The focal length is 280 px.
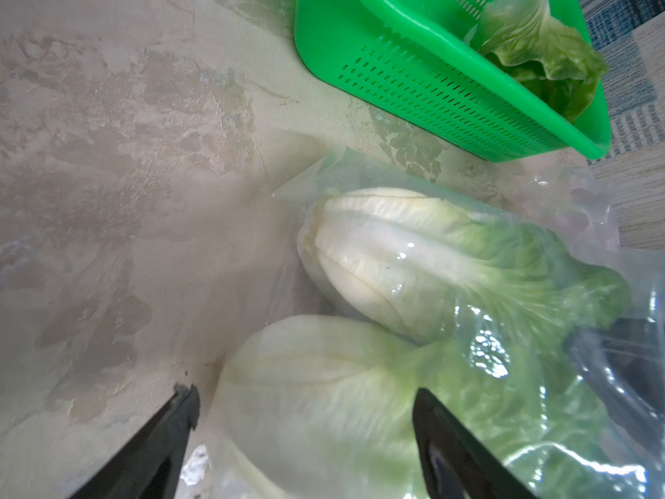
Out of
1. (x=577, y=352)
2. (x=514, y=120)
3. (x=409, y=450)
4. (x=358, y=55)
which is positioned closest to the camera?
(x=409, y=450)

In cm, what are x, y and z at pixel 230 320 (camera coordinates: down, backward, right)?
(4.1, -16.8, -6.4)

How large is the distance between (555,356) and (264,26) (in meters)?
0.29

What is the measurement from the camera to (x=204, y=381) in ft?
0.51

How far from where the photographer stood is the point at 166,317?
0.491 feet

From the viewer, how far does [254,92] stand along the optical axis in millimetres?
206

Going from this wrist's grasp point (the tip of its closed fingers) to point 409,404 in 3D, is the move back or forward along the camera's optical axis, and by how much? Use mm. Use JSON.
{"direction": "forward", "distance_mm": 27}

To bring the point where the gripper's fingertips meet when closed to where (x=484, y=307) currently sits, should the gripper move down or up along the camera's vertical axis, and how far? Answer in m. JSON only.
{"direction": "up", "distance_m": 0.019}

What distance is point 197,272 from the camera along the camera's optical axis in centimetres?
16.2

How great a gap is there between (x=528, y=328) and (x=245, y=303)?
16.1 cm

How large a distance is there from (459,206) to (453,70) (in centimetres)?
10.8

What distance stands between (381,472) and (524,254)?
0.14 metres

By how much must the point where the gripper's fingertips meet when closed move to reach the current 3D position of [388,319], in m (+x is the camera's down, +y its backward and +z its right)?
(-0.013, -0.057, 0.039)

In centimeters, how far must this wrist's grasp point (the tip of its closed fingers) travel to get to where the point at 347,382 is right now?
2.9

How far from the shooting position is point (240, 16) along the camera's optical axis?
0.21 m

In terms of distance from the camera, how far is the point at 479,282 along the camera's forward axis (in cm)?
16.4

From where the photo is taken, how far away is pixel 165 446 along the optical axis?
7.4cm

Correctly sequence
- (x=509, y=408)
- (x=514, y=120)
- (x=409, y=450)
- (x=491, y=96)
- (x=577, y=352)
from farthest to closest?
1. (x=514, y=120)
2. (x=491, y=96)
3. (x=577, y=352)
4. (x=509, y=408)
5. (x=409, y=450)

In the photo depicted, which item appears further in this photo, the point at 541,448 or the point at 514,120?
the point at 514,120

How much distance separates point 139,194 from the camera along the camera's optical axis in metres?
0.15

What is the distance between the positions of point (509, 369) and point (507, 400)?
0.048 feet

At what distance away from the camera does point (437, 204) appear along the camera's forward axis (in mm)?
169

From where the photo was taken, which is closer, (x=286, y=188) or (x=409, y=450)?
(x=409, y=450)

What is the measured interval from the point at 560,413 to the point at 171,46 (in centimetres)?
29.9

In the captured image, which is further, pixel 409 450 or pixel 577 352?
pixel 577 352

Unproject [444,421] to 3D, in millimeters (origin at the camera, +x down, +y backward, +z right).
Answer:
(44, -81, 30)

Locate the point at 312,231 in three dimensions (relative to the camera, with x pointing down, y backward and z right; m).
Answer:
(-0.009, -0.156, -0.012)
